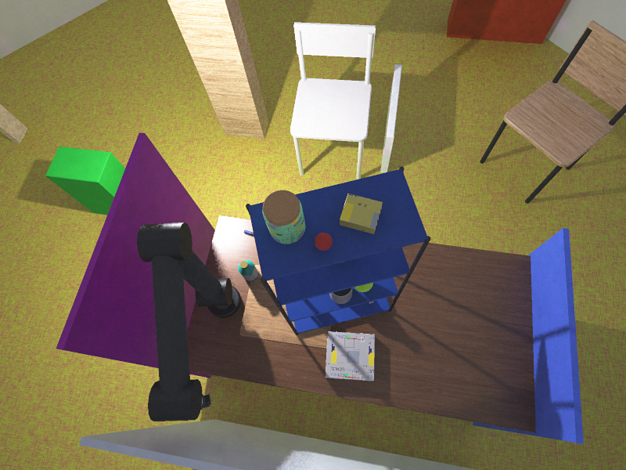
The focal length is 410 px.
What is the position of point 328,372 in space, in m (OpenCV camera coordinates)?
(0.057, 0.512, 1.530)

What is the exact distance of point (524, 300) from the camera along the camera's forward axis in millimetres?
1621

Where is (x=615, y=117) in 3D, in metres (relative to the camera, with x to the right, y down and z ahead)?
(1.603, -0.624, 2.176)

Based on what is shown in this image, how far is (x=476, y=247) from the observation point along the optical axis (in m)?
2.491

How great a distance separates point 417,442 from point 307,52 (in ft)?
7.094

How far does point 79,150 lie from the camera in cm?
233.8

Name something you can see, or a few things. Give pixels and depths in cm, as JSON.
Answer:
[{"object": "box", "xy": [361, 213], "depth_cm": 92.2}, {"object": "ball", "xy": [323, 241], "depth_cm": 89.3}, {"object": "jar", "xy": [284, 216], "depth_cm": 83.6}]

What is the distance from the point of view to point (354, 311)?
162.7cm

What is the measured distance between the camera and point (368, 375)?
59.72 inches

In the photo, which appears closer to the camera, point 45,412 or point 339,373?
point 339,373

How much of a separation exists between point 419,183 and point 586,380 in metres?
1.430

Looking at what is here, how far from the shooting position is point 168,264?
1.085 meters

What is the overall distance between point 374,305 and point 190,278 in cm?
73.2

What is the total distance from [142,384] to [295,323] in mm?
1225

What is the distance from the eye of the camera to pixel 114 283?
4.154ft

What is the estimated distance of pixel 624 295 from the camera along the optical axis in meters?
2.328

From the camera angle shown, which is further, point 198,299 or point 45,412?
point 45,412

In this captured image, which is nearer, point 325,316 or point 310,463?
point 310,463
